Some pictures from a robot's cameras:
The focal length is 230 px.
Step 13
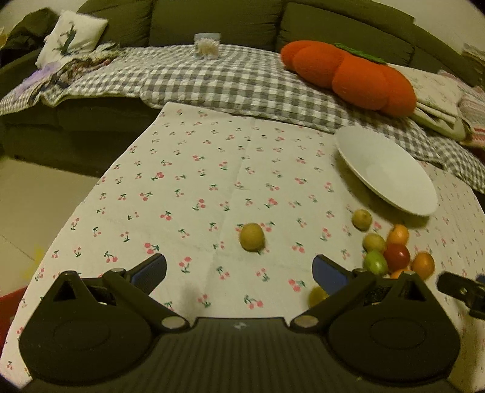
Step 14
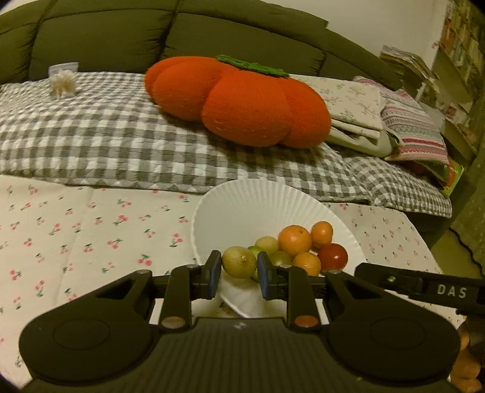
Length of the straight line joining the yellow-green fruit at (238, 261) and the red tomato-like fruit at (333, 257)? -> A straight line from the yellow-green fruit at (238, 261) to the red tomato-like fruit at (333, 257) would be 12.1cm long.
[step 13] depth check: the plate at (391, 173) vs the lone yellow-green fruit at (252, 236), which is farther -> Measured from the camera, the farther of the plate at (391, 173) and the lone yellow-green fruit at (252, 236) is the plate.
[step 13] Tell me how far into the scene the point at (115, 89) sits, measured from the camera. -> In camera coordinates, the point at (115, 89) has a depth of 41.3cm.
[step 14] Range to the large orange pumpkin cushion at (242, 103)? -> The estimated depth of the large orange pumpkin cushion at (242, 103) from the camera is 27.4cm.
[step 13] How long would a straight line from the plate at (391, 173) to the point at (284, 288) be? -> Measured in 3D, the distance from the plate at (391, 173) to the point at (284, 288) is 29.9cm.
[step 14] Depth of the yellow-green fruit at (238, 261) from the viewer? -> The yellow-green fruit at (238, 261) lies at roughly 15.4cm from the camera.
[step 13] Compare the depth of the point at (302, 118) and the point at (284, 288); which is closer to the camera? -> Of the two, the point at (302, 118) and the point at (284, 288), the one nearest the camera is the point at (284, 288).
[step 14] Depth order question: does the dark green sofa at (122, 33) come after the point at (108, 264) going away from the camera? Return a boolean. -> True
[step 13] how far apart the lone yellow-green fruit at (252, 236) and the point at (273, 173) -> The distance from the lone yellow-green fruit at (252, 236) to the point at (273, 173) is 12.4cm.
